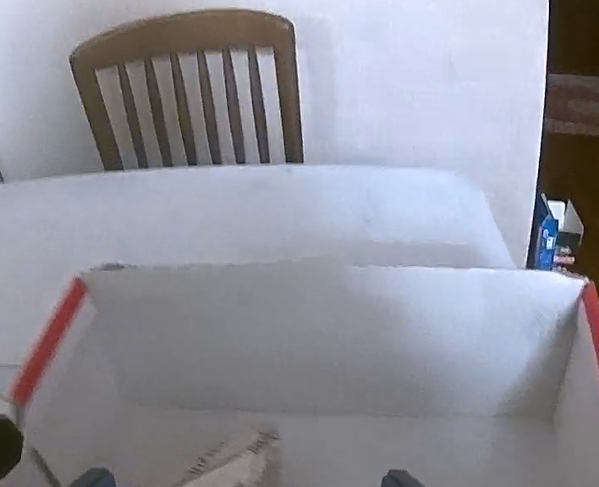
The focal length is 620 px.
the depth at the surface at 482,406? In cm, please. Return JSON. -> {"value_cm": 35.8}
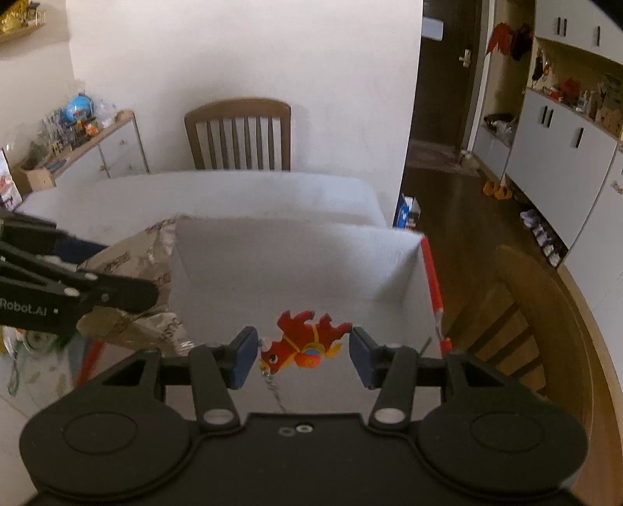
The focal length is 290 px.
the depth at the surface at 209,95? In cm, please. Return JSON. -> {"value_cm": 105.5}
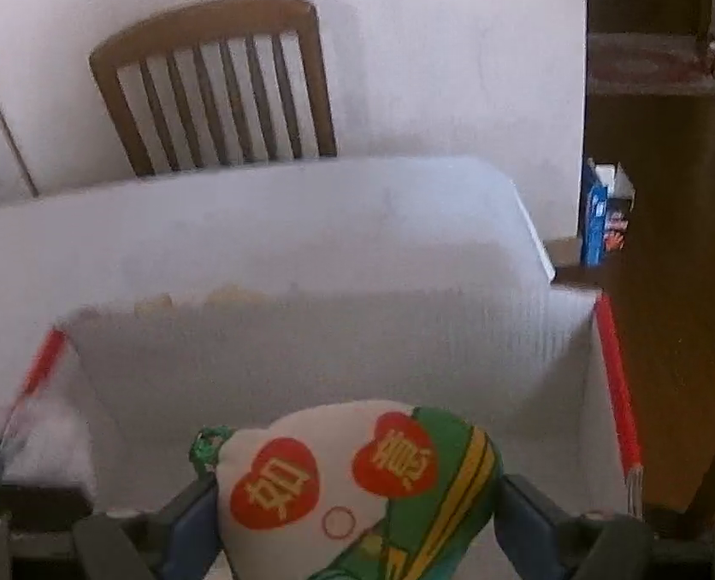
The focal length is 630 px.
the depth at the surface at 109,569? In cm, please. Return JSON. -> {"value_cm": 7.3}
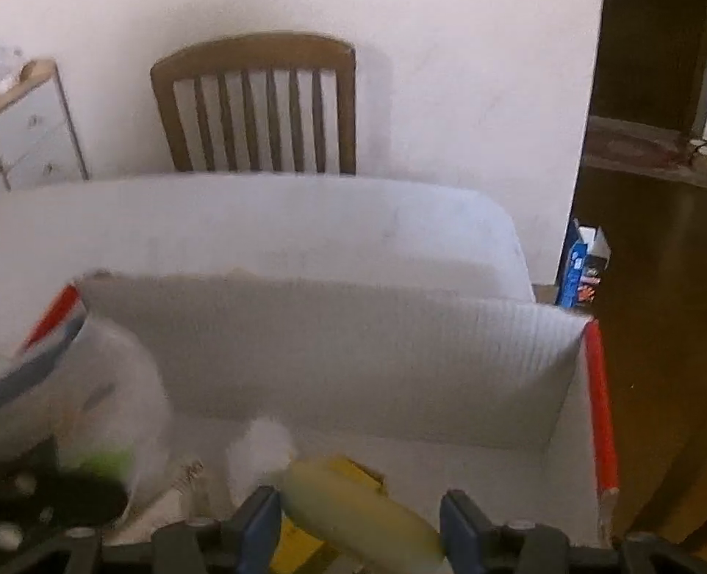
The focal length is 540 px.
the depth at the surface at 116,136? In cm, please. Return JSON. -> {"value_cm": 131.5}
